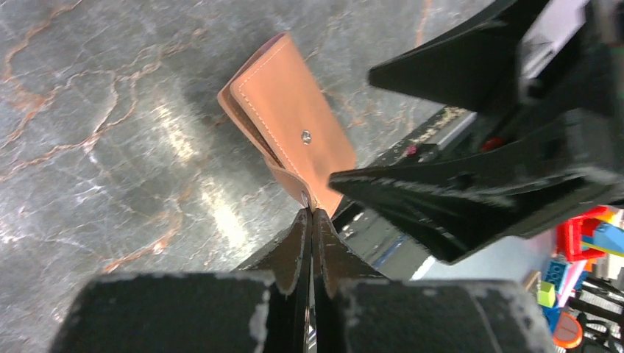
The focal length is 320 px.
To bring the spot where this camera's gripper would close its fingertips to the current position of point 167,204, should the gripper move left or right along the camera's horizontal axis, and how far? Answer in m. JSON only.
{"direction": "left", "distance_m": 0.084}

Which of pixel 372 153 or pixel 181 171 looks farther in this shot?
pixel 372 153

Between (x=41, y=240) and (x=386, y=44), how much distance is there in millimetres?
275

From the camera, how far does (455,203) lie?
0.148 meters

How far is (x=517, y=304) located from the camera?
0.032 meters

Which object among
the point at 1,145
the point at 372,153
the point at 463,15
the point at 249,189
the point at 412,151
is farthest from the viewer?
the point at 463,15

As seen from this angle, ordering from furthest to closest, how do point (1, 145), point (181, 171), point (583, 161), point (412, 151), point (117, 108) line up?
point (412, 151)
point (181, 171)
point (117, 108)
point (1, 145)
point (583, 161)

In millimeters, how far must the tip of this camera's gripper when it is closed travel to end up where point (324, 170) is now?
58

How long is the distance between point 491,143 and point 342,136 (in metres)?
0.093

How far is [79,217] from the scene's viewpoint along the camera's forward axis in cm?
15.7

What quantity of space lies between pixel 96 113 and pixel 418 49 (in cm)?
18.5

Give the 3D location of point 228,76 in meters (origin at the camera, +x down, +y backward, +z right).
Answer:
(-0.062, -0.195, -0.054)

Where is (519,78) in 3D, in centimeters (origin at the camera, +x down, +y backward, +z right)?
(-5.4, -17.0, 10.9)

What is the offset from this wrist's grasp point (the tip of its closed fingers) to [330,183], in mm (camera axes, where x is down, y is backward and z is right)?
(-15, -27, 9)

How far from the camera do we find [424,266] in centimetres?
36.0

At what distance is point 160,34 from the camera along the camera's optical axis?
16.8cm

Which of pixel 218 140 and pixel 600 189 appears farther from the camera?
pixel 218 140

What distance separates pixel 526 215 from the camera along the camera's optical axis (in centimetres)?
11.4

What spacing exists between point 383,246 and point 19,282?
26.2 cm

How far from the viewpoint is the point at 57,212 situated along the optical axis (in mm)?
151

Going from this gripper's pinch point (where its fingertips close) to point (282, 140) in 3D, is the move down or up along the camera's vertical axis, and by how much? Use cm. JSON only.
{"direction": "up", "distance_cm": 3.9}

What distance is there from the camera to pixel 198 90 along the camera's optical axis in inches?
7.27

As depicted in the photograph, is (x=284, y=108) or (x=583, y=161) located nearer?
(x=583, y=161)

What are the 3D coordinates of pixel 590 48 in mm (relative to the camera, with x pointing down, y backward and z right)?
(-49, -120, 104)

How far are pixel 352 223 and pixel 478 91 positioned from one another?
142mm

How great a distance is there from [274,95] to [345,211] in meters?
0.145

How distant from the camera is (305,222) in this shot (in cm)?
12.5
